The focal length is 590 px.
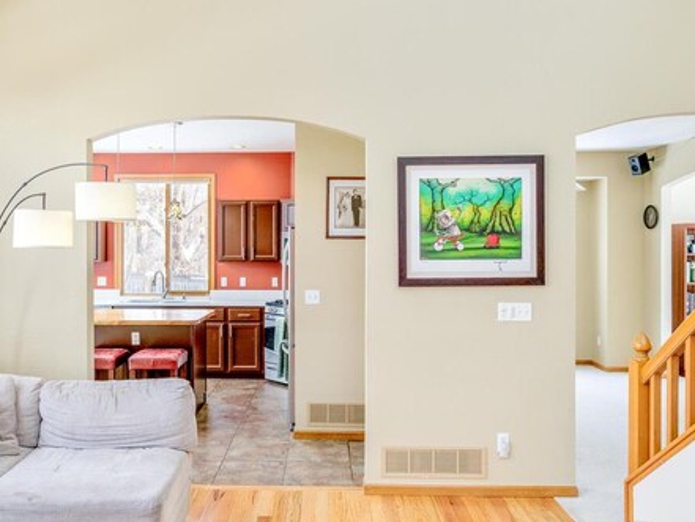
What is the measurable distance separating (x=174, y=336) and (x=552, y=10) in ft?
12.8

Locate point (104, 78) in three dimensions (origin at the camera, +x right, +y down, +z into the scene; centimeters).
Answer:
(-154, -116, 366)

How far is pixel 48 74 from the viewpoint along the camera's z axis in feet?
12.0

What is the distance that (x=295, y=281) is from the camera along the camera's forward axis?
487cm

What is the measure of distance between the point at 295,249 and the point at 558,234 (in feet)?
6.76

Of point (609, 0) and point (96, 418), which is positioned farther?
point (609, 0)

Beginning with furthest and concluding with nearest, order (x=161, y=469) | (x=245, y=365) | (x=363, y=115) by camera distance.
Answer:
(x=245, y=365) → (x=363, y=115) → (x=161, y=469)

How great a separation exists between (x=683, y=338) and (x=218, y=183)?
6.21m

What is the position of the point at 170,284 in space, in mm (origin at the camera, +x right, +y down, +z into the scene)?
(-2367, 316, 7759)

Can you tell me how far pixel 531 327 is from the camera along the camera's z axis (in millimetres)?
3783

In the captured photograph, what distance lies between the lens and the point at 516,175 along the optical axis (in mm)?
3741

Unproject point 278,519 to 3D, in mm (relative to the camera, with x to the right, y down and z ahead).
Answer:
(-399, 1474, 3342)

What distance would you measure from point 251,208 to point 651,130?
4.58 meters

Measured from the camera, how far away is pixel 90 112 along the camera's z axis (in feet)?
12.0

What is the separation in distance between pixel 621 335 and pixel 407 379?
4.92m

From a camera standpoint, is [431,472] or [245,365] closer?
[431,472]

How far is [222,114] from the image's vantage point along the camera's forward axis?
3.70m

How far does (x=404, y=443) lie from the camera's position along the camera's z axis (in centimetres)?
373

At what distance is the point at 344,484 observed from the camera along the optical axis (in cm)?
392

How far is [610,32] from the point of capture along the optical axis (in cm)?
380

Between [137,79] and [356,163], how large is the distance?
75.7 inches

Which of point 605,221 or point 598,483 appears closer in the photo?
point 598,483

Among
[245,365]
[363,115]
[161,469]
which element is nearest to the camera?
[161,469]
